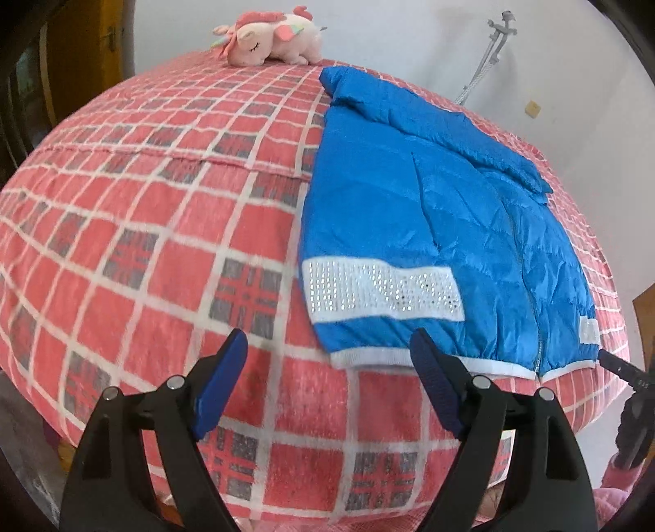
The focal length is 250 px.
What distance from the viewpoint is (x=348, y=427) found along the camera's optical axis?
0.124 meters

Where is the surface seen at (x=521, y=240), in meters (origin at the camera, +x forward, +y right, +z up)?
(0.234, 0.234, 0.033)

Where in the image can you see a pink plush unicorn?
(269, 34)

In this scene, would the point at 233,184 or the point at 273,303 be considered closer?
the point at 273,303

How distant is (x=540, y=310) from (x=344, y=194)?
9.36 inches

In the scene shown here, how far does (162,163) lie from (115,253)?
112 mm

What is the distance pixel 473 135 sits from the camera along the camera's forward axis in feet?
1.140

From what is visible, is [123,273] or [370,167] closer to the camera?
[123,273]

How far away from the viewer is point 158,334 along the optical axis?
0.403 ft

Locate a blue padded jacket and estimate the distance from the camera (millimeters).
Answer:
(433, 213), 212 millimeters

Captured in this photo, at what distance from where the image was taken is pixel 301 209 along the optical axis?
20.2cm

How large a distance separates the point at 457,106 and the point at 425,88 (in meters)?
0.558

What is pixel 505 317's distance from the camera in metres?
0.163

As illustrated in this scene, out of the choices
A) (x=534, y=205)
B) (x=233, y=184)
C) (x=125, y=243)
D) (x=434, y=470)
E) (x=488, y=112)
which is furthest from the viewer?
(x=488, y=112)

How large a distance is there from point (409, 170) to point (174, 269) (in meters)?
0.235

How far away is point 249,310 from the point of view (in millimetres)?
148

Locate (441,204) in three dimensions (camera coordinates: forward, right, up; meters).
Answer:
(0.223, 0.113, 0.063)

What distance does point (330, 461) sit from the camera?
111 mm

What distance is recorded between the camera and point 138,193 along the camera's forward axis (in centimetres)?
17.1
